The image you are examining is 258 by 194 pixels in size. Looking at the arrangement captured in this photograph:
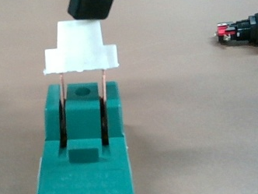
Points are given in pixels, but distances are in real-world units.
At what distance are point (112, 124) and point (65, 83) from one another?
131mm

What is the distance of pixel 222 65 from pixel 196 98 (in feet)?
0.229

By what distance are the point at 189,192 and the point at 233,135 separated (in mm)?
63

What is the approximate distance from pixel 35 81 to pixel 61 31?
12.8cm

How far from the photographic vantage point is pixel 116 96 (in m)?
0.166

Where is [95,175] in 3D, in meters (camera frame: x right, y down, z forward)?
(-0.016, 0.035, 0.136)

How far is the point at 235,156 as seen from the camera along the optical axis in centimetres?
19.8

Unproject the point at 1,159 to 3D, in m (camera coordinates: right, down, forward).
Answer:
(-0.084, 0.041, 0.187)

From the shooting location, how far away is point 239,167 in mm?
189

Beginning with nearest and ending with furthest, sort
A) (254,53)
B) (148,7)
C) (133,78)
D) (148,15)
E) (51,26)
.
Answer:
(133,78), (254,53), (51,26), (148,15), (148,7)

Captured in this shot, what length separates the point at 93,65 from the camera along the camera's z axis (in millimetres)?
155

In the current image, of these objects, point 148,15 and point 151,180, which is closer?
point 151,180

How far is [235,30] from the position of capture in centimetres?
34.3

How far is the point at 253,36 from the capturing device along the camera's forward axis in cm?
33.9

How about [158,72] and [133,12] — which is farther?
[133,12]

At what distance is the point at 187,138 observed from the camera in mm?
211

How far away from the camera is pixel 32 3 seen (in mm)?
505
